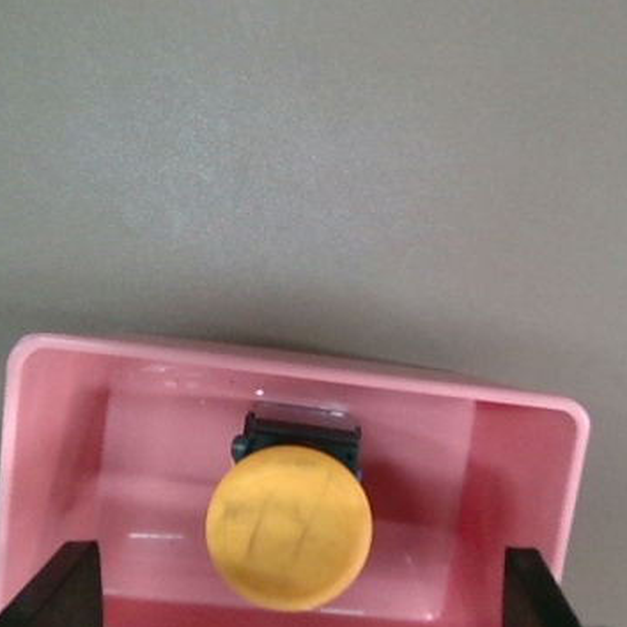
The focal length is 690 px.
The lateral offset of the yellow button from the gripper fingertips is 0.004 m to the left.
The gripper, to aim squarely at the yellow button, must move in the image up.
